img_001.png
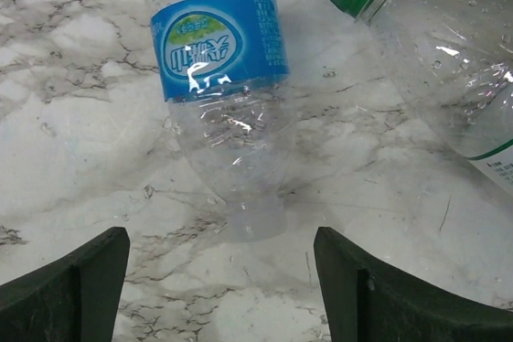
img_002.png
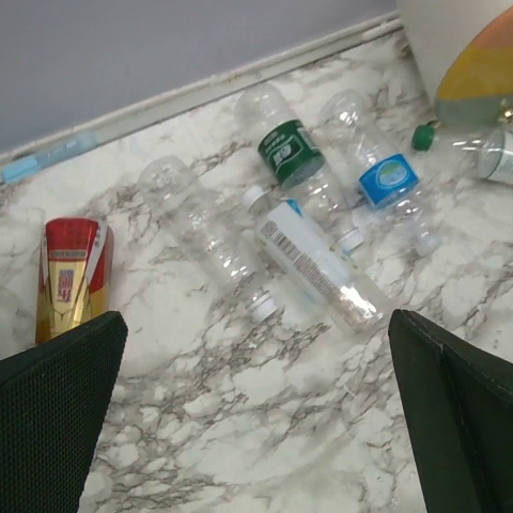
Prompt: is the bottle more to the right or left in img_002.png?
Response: left

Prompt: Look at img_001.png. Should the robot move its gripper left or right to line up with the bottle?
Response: right

